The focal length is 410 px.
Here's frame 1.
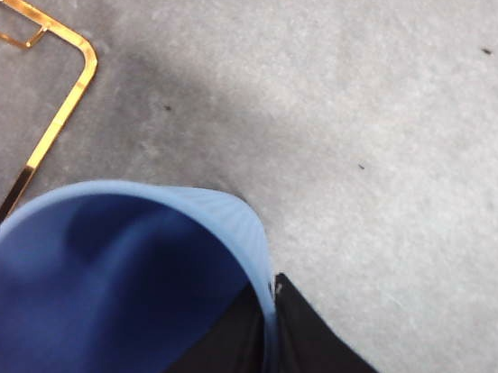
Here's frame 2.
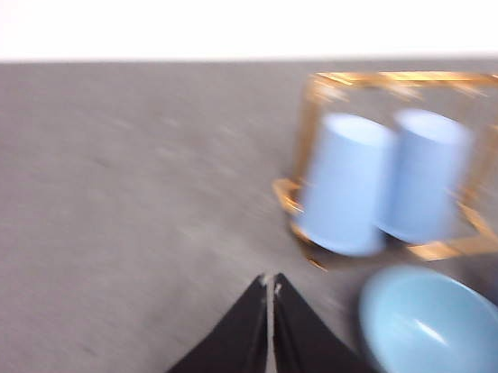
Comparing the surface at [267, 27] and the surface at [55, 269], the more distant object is the surface at [267, 27].
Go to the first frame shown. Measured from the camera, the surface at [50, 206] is 4 inches away.
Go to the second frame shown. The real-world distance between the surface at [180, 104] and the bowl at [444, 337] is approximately 19 inches.
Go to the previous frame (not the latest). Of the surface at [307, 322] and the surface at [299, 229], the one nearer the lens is the surface at [307, 322].
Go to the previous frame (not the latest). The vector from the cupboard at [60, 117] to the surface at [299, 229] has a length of 5 inches.
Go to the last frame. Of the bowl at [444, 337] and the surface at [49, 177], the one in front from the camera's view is the bowl at [444, 337].
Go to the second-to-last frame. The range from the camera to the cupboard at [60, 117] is 9 inches.
